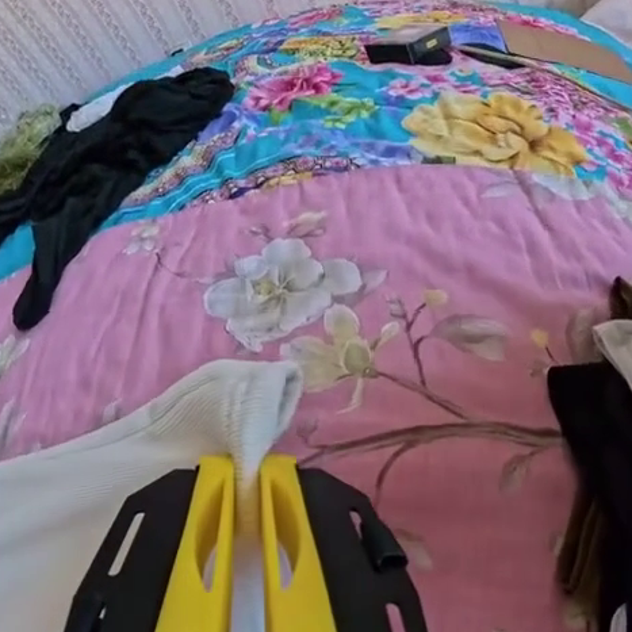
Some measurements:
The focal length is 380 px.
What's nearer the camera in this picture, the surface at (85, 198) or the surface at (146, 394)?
the surface at (146, 394)

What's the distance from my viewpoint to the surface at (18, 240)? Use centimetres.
51.2 cm

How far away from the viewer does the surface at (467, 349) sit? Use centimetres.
21.8 cm

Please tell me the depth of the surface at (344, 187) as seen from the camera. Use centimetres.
34.4 cm

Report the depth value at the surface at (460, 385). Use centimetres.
20.5 cm

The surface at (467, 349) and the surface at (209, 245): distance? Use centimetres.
22.7 cm

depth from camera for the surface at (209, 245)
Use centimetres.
33.3 cm

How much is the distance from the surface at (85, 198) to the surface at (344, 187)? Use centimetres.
33.9 cm

